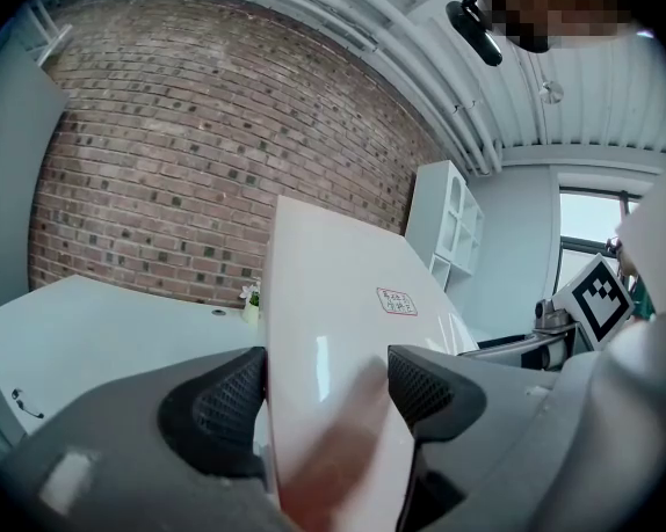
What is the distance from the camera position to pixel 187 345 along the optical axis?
380 mm

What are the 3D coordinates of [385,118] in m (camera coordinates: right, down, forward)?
(0.389, -1.048, 1.004)

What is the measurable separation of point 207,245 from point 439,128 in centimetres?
219.2

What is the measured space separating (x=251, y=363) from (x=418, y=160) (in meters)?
1.68

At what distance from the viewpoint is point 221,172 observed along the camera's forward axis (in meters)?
0.60

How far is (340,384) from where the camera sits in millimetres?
88

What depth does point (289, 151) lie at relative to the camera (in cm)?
73.2

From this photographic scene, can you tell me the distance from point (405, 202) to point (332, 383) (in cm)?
138.3

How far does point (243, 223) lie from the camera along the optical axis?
69.5 centimetres

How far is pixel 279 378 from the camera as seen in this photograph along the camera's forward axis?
0.08 m

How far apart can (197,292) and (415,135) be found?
6.142 feet

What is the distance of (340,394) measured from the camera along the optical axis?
0.273 feet

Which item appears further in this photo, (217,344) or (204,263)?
(204,263)

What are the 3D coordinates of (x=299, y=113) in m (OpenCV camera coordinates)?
(-0.160, -0.782, 0.709)

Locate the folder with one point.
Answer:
[339,307]

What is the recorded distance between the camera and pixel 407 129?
1.14 meters

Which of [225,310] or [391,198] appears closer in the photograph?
[225,310]

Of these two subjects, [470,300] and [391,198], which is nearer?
[391,198]
